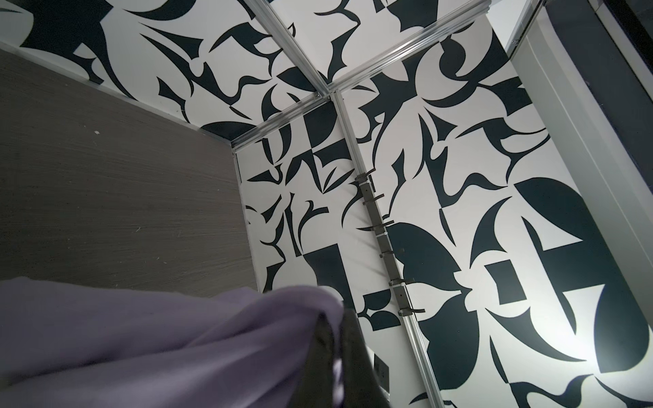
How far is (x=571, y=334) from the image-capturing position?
52.3cm

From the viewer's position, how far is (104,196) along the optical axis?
18.16 inches

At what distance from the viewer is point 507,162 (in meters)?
0.608

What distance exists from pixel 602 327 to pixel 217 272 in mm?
939

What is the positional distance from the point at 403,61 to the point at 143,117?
76.9 cm

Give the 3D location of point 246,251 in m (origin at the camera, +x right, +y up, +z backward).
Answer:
(-0.295, -0.173, -0.766)

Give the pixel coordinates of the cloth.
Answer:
(159, 346)

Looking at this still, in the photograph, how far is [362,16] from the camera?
59.9cm

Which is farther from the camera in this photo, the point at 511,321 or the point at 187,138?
the point at 187,138

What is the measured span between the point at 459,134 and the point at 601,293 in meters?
0.466

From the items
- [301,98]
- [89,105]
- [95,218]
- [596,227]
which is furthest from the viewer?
[301,98]

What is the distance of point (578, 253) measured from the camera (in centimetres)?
53.8

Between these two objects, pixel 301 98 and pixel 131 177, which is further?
pixel 301 98

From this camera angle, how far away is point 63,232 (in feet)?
1.286

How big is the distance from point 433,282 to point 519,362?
0.243 m

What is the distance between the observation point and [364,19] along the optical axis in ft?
1.997

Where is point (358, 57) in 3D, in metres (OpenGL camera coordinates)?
(0.079, 0.411, -0.725)

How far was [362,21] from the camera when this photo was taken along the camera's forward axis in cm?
61.2
